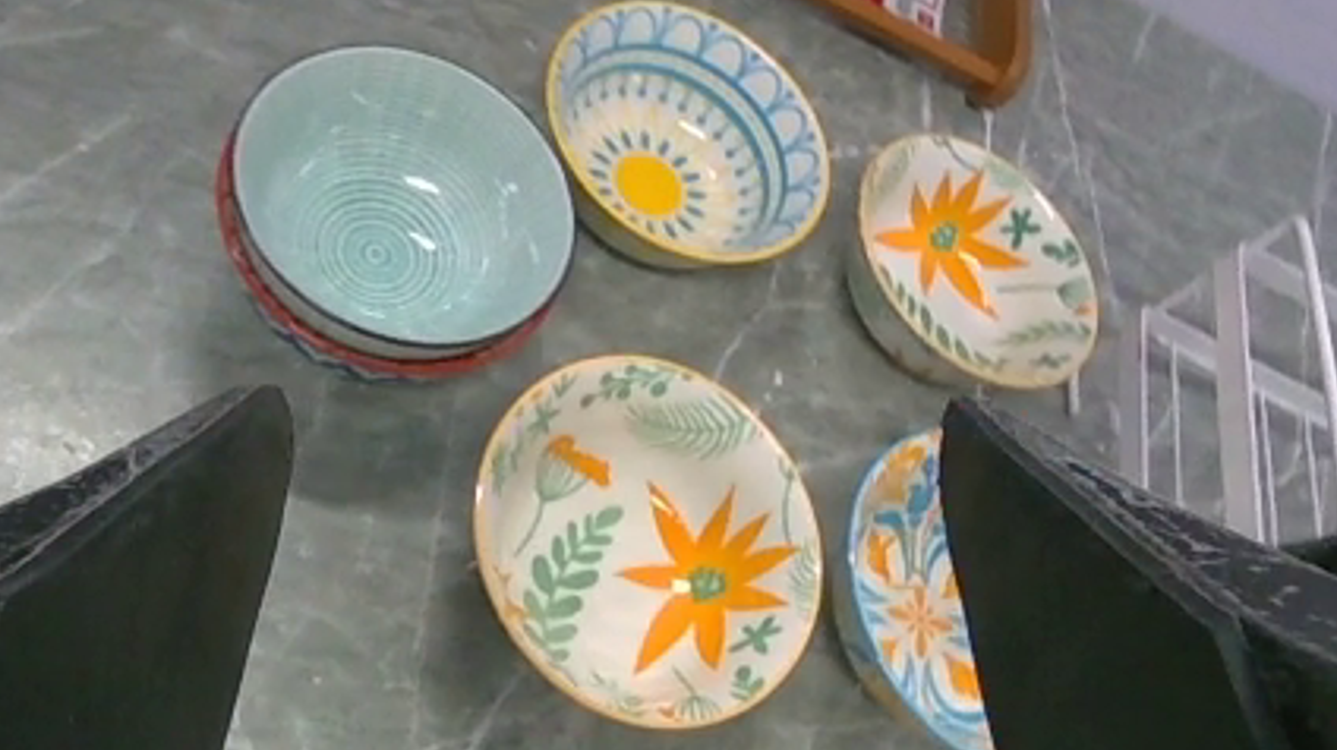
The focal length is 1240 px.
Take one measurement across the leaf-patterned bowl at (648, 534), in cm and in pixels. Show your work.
Actual span ≈ 12.0 cm
Opposite edges: (512, 408), (784, 679)
Span in pixels = √((784 - 512)² + (679 - 408)²) = 384 px
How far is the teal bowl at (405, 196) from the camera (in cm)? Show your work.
Actual span ≈ 10.7 cm
Opposite edges: (238, 203), (569, 203)
Span in pixels = 569 - 238 = 331 px
Depth = focal length · actual span / span in pixels = 1240 · 10.7 / 331 = 40.1 cm
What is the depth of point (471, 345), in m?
0.378
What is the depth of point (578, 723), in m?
0.404
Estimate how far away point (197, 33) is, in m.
0.472
